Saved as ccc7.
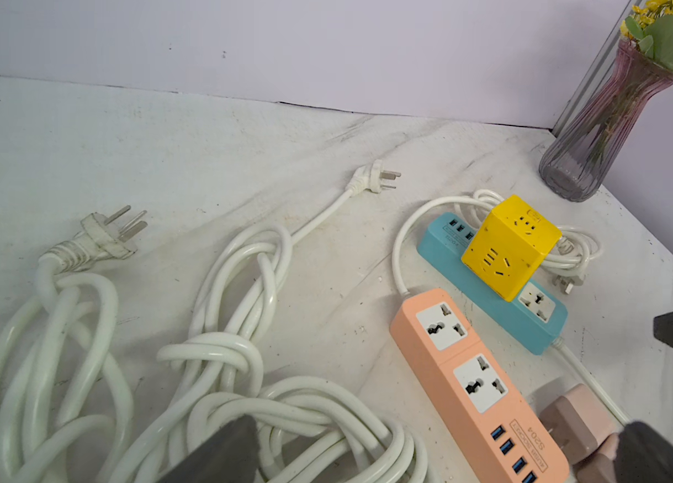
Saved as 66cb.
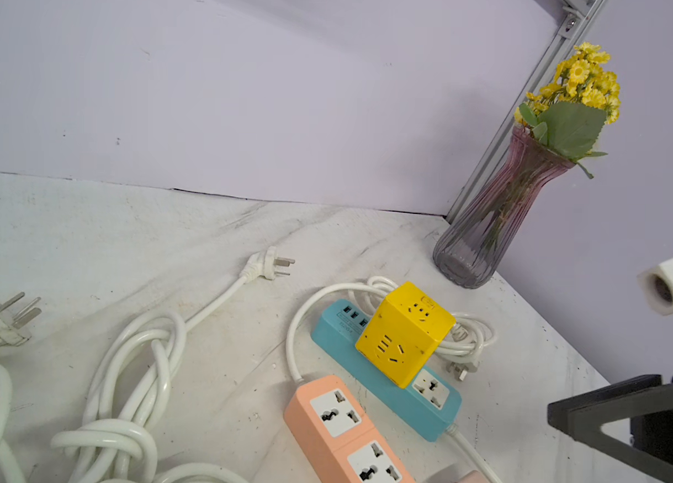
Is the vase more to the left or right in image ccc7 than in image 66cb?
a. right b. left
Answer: a
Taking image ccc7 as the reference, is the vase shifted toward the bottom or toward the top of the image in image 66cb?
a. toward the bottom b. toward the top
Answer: a
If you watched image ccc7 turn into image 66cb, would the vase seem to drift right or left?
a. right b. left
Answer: b
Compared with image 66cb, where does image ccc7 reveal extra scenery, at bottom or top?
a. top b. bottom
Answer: b
